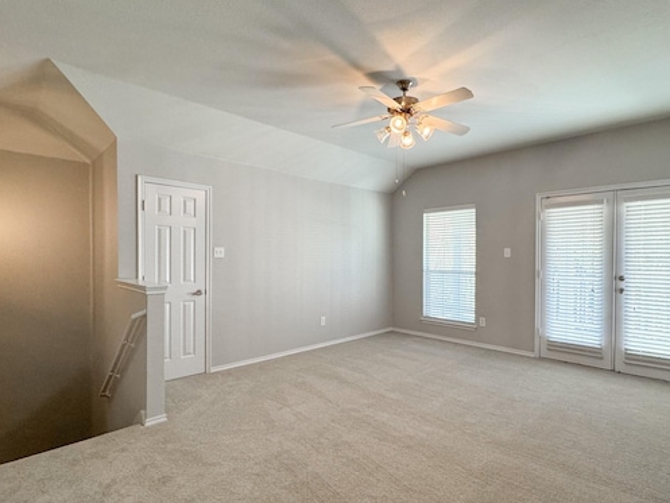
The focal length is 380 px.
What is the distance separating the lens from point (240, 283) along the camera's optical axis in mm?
4842

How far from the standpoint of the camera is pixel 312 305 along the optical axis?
18.4 feet

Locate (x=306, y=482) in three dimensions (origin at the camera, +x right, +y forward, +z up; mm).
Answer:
(-170, 2219, -1415)

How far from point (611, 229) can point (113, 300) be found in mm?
5649

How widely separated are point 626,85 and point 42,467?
524cm

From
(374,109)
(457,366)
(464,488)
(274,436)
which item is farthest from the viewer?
(457,366)

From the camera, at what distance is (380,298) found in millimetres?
6681

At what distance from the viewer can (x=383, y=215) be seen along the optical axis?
22.3ft

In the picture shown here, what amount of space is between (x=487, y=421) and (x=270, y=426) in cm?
180

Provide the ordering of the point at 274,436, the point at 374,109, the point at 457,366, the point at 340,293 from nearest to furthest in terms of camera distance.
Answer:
1. the point at 274,436
2. the point at 374,109
3. the point at 457,366
4. the point at 340,293

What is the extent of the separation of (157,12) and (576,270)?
492cm

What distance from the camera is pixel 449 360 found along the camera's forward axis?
4.80m

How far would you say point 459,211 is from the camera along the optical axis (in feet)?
19.4

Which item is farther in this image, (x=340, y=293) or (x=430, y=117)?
(x=340, y=293)

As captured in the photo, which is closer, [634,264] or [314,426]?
[314,426]

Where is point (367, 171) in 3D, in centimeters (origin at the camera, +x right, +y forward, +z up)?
(53, 604, 124)

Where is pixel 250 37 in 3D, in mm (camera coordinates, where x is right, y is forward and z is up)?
(-553, 2623, 1406)

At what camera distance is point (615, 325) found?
423 centimetres

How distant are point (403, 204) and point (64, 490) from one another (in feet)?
19.2

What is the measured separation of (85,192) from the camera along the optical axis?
5013mm

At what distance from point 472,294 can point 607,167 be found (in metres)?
2.36

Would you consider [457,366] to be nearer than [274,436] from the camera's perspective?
No

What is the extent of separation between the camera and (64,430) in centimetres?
477
